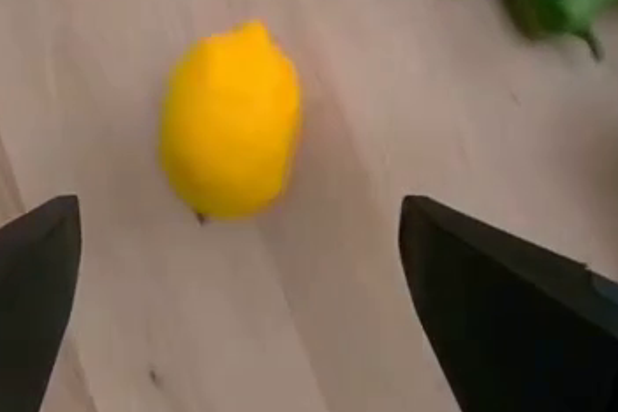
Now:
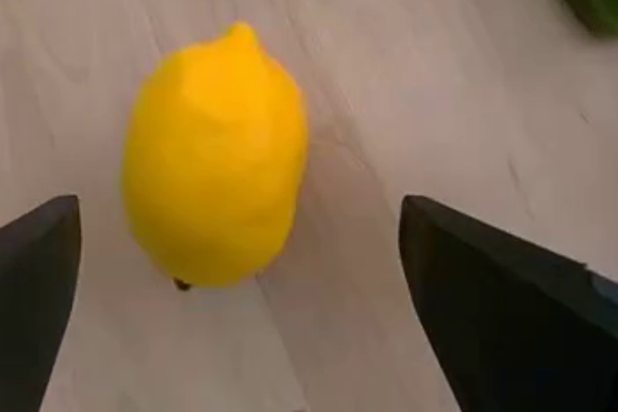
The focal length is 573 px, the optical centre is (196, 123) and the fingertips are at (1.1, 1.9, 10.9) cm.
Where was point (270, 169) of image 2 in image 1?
[274, 139]
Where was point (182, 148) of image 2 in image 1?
[206, 121]
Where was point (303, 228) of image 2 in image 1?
[297, 179]
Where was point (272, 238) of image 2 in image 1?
[272, 188]
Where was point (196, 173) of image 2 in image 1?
[216, 141]
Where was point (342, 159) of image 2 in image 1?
[328, 125]
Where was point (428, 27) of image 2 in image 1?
[400, 24]
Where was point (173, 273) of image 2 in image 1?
[196, 211]
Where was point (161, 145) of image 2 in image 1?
[189, 117]
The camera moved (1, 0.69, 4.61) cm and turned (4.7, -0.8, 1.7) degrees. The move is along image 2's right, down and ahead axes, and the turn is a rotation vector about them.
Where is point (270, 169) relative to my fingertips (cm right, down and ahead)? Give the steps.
Same point in image 1: (274, 139)
Lens distortion: small, but the shift is too small to rely on once the turn is undone
Depth ≈ 13.7 cm
Right of the camera = (x − centre x) × depth ÷ focal length = (270 − 196) × 13.7 ÷ 573 = 1.8 cm
Down from the camera = (y − centre y) × depth ÷ focal length = (169 − 123) × 13.7 ÷ 573 = 1.1 cm
From the fingertips = (right, down, depth) − fingertips = (1.8, 1.1, 13.7) − (1.1, 1.9, 10.9) = (0.7, -0.8, 2.8) cm
Between the fingers? no
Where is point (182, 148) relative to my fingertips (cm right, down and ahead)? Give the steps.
Same point in image 1: (206, 121)
Lens distortion: small
Corrected for the turn = (206, 121) rotated by (-4.7, 0.8, -1.7) degrees = (215, 168)
Disparity in x = 215 − 182 = 33 px
Pixels from centre = 215 − 196 = 19 px
Depth = (focal length × move right − pixels from centre × move ahead) ÷ disparity = (573 × 1 − 19 × 4.61) ÷ 33 = (573 − 87.59) ÷ 33 = 485.41 ÷ 33 = 14.7 cm
Right of the camera = (x − centre x) × depth ÷ focal length = (182 − 196) × 14.7 ÷ 573 = -0.4 cm
Down from the camera = (y − centre y) × depth ÷ focal length = (148 − 123) × 14.7 ÷ 573 = 0.6 cm
From the fingertips = (right, down, depth) − fingertips = (-0.4, 0.6, 14.7) − (1.1, 1.9, 10.9) = (-1.5, -1.3, 3.8) cm
Between the fingers? no
